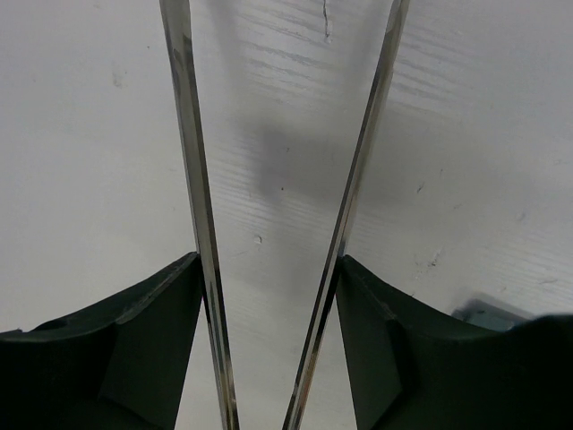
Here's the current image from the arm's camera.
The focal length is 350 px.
Input: which is deeper the point at (489, 98) or the point at (420, 270)
Output: The point at (420, 270)
Input: which is deeper the point at (230, 239) or the point at (175, 35)
Output: The point at (230, 239)
Input: Please tell me the depth of the point at (570, 176) as seen from the camera. Use meters.
Output: 0.160m
Input: depth of the point at (452, 215)
Use meters.
Output: 0.176m
